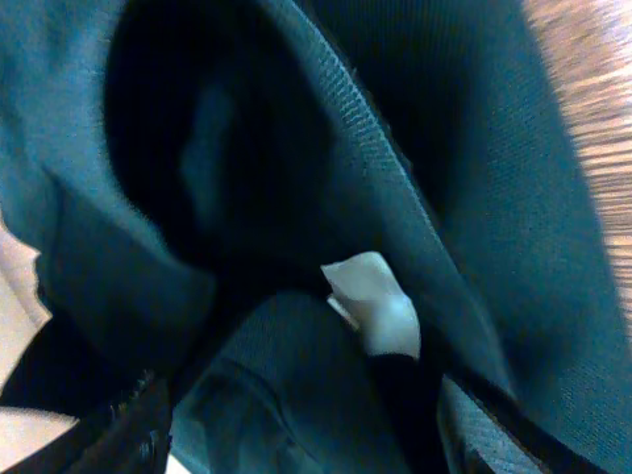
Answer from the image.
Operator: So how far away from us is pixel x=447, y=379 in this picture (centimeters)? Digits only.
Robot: 9.1
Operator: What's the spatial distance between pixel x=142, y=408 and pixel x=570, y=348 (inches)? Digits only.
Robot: 3.6
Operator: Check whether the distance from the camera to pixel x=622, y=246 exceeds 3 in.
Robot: Yes.
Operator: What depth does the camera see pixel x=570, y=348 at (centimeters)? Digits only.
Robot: 9.7
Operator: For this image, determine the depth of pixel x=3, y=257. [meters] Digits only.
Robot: 0.588
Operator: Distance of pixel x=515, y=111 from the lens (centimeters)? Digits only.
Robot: 8.6
